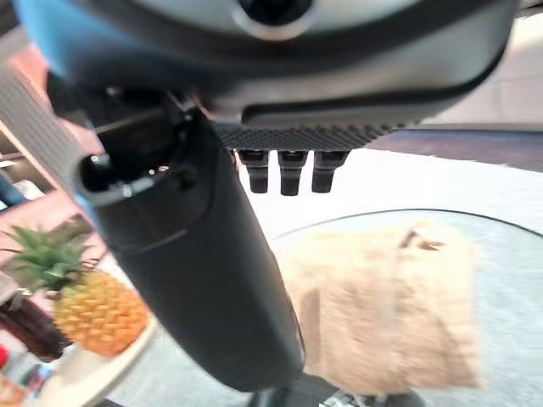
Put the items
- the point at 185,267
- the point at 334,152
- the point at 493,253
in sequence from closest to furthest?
1. the point at 185,267
2. the point at 334,152
3. the point at 493,253

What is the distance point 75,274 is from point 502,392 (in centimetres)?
42.7

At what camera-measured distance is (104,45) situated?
42mm

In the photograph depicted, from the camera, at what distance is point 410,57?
4.6 centimetres

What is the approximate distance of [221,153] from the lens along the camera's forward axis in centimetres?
6.2

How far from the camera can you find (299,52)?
43mm

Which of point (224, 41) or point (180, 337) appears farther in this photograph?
point (180, 337)

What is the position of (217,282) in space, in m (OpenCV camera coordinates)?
(-0.013, 0.018, 0.066)

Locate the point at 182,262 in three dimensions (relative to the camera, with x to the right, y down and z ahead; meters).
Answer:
(-0.020, 0.012, 0.060)

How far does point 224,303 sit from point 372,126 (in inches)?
2.31

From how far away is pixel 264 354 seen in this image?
3.28 inches

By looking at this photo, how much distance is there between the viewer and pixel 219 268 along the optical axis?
0.212ft

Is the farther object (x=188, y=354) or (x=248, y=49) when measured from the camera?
(x=188, y=354)

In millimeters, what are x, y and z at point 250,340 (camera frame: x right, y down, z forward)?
(-6, 39, 78)

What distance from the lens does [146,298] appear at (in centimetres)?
6.7

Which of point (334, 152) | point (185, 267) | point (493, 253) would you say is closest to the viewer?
point (185, 267)

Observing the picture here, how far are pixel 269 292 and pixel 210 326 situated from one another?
19 mm

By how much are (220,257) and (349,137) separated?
1.91 inches

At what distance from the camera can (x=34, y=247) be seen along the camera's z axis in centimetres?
31.1

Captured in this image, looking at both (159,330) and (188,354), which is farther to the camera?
(159,330)

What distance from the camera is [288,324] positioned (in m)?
0.085

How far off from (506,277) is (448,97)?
0.223 metres

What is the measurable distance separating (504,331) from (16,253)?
1.587 ft
